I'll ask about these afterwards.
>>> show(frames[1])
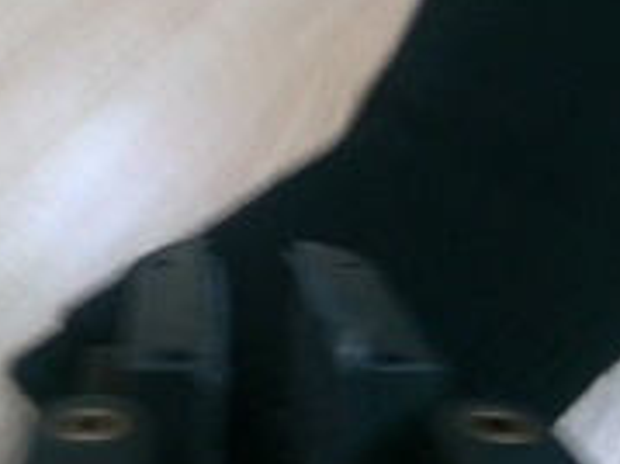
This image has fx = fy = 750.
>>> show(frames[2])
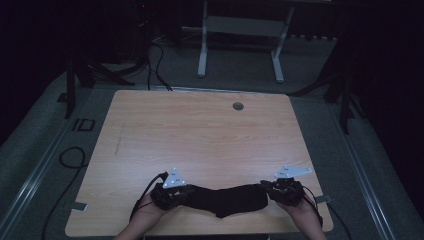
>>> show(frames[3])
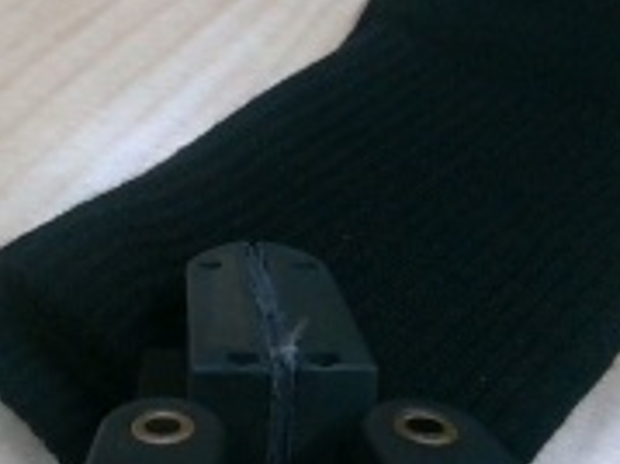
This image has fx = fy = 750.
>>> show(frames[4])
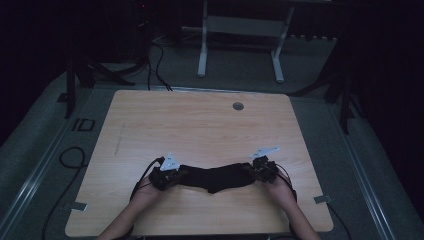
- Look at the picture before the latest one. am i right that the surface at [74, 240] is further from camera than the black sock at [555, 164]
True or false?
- False.
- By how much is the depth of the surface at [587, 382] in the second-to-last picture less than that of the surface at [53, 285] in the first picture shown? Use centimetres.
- 3.4 centimeters.
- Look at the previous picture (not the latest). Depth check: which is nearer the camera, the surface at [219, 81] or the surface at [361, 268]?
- The surface at [361, 268].
